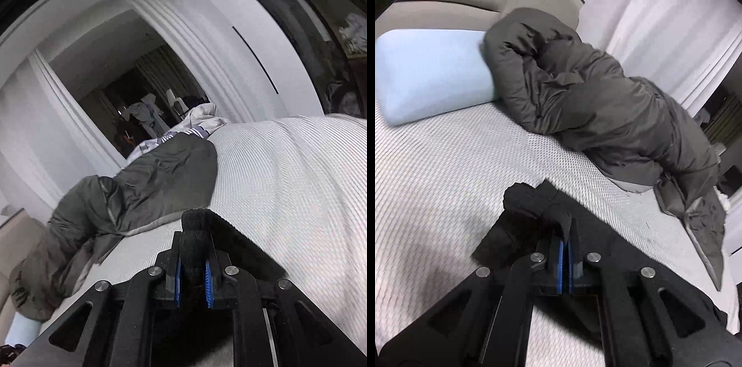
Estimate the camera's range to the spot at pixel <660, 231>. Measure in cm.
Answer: 49.2 cm.
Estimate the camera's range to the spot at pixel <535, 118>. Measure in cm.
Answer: 46.3 cm.
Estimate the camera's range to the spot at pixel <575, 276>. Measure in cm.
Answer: 7.0 cm.
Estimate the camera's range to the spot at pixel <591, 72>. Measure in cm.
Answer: 43.7 cm.
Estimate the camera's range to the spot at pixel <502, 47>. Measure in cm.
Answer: 35.9 cm.
